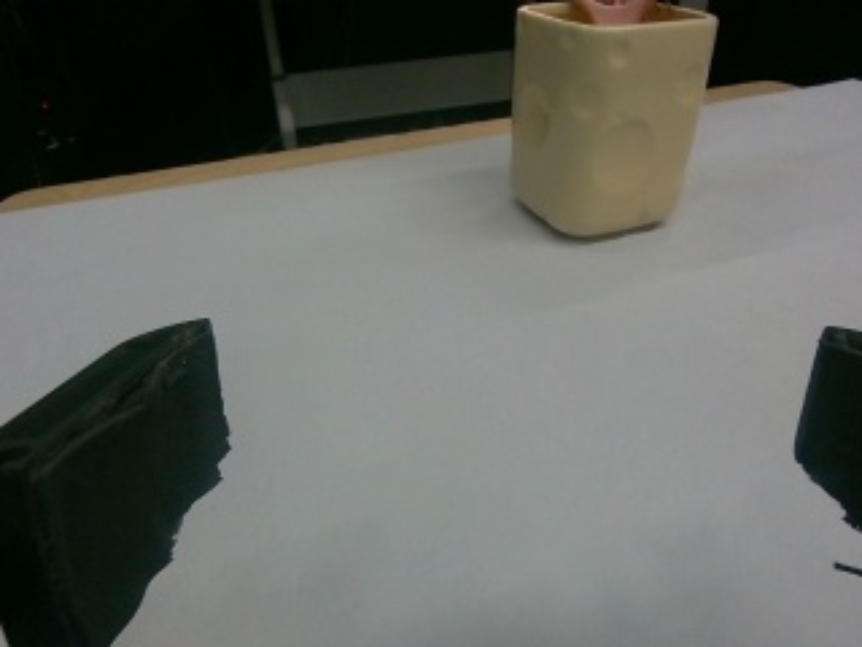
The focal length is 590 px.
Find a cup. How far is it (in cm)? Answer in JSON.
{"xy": [610, 114], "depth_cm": 28.4}
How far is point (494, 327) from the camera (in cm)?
26.7
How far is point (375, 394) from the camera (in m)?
0.232
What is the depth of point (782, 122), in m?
0.501
